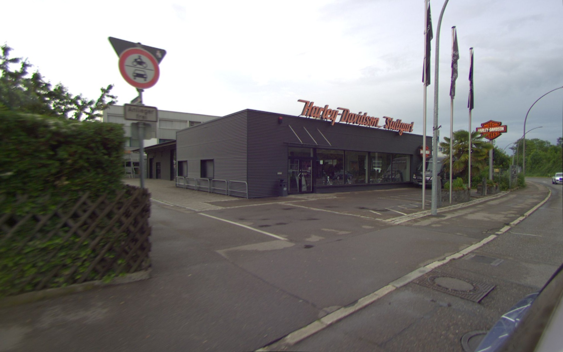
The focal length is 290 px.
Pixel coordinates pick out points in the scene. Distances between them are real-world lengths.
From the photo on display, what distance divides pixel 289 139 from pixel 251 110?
2.77m

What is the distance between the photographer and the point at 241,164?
15.0m

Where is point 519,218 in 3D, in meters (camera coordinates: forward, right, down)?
(9.46, 7.85, 1.43)

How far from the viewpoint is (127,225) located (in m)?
7.30

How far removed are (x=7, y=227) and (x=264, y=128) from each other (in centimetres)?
1260

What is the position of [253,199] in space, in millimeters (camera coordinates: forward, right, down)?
(14131, -1190, 1245)

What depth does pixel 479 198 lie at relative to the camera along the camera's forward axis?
624 inches

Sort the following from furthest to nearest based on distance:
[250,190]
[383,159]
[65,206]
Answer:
[383,159] → [250,190] → [65,206]

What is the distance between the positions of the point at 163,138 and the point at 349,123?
3812 cm

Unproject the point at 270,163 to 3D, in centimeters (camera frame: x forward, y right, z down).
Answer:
(1543, -36, -48)

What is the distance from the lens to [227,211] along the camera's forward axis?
10.2m

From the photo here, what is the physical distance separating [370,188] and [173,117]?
39.2 metres

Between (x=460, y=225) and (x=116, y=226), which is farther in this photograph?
(x=460, y=225)

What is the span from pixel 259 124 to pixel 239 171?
258 centimetres

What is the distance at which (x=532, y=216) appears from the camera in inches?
407

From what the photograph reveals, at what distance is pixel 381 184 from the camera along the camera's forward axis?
70.6 ft

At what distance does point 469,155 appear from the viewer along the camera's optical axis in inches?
663

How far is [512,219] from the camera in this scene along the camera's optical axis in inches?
366

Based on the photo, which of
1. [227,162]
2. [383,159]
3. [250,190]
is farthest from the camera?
[383,159]

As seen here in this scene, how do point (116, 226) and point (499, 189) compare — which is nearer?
point (116, 226)

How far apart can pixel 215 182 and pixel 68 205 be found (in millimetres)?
14446

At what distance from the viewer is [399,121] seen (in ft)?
73.4

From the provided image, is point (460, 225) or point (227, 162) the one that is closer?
point (460, 225)
